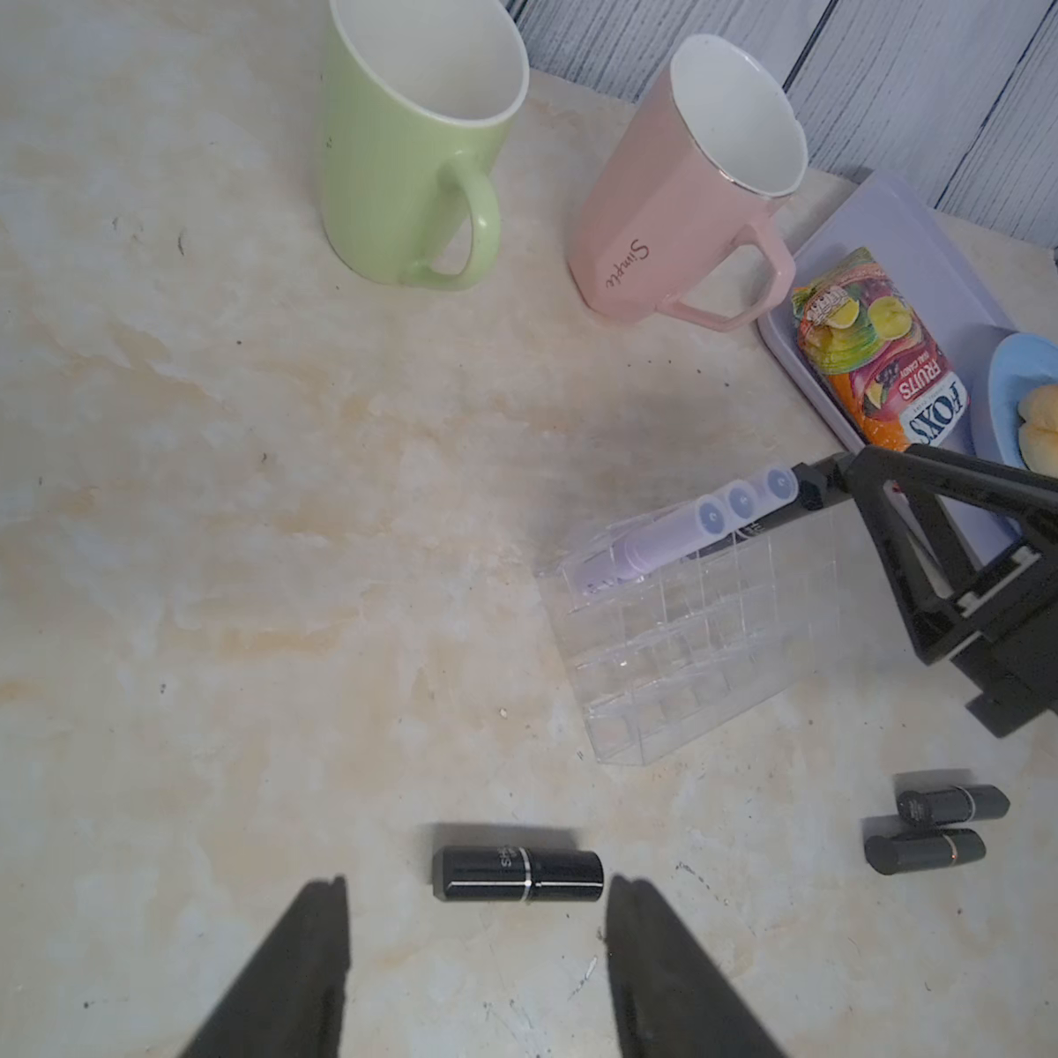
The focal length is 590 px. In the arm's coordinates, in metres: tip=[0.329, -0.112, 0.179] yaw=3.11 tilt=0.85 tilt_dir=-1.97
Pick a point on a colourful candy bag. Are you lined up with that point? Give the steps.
Colourful candy bag: at (867, 343)
Spot straight below the gripper: (312, 814)
Gap right in the image ≈ 0.335 m
Gap up in the image ≈ 0.264 m
Image right, in the arm's axes = (cos(yaw), sin(yaw)) = (cos(3.11), sin(3.11)) = (-1.000, 0.032)
Image up, in the arm's axes = (-sin(yaw), cos(yaw)) = (-0.032, -1.000)
Move = gap right * image right + gap up * image up = 0.335 * (-1.000, 0.032) + 0.264 * (-0.032, -1.000) = (-0.343, -0.253) m
New position = tip + move = (0.329, -0.112) + (-0.343, -0.253) = (-0.014, -0.365) m
Distance to move = sqrt((-0.343)^2 + (-0.253)^2) = 0.426 m
Lined up (within 0.02 m)? 0.426 >= 0.02, so no
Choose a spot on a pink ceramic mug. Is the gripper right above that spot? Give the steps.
Pink ceramic mug: at (708, 160)
Spot straight below the gripper: (312, 814)
Gap right in the image ≈ 0.135 m
Gap up in the image ≈ 0.252 m
Image right, in the arm's axes = (cos(yaw), sin(yaw)) = (cos(3.11), sin(3.11)) = (-1.000, 0.032)
Image up, in the arm's axes = (-sin(yaw), cos(yaw)) = (-0.032, -1.000)
Move = gap right * image right + gap up * image up = 0.135 * (-1.000, 0.032) + 0.252 * (-0.032, -1.000) = (-0.143, -0.248) m
New position = tip + move = (0.329, -0.112) + (-0.143, -0.248) = (0.186, -0.360) m
Distance to move = sqrt((-0.143)^2 + (-0.248)^2) = 0.286 m
Lined up (within 0.02 m)? 0.286 >= 0.02, so no
